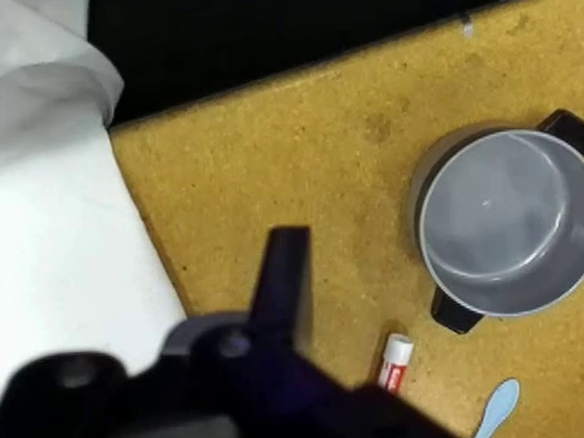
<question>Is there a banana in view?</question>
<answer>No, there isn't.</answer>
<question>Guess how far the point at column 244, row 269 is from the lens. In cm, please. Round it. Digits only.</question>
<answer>61</answer>
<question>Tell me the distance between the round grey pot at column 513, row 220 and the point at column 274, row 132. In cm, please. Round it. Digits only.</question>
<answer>18</answer>
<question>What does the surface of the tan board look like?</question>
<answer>It is speckled, with a few darker stains.</answer>
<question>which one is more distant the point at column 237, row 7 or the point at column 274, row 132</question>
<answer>point at column 237, row 7</answer>
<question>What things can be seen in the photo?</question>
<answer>A grey pot with black handles, a small red and white tube, the end of a light blue utensil, white cloth or sheeting, and part of a dark gripper are on or above a tan surface.</answer>
